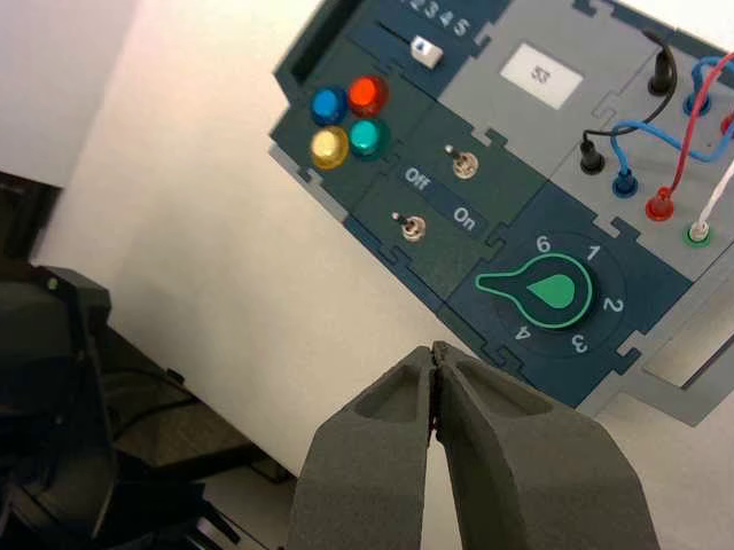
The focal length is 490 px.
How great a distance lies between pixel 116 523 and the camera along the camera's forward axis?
421mm

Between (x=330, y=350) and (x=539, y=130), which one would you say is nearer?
(x=539, y=130)

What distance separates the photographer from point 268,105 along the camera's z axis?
1.734 feet

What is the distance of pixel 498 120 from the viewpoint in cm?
30.6

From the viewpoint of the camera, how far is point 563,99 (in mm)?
287

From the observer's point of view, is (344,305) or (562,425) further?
(344,305)

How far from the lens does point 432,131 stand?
1.077ft

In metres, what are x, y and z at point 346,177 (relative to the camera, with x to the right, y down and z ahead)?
(-0.014, -0.072, 0.359)

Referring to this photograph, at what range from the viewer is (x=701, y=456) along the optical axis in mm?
298

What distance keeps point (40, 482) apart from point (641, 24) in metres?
0.59

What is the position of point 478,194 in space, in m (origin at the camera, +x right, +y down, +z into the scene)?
(0.072, -0.052, 0.306)

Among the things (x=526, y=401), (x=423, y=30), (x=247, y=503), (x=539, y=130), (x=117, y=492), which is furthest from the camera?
(x=247, y=503)

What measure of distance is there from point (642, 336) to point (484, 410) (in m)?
0.20

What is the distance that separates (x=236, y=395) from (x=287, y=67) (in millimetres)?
315

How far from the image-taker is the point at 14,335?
1.312ft

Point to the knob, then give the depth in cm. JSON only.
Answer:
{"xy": [541, 292], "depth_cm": 25.8}

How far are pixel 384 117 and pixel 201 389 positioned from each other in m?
0.35

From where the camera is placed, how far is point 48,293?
0.44 metres
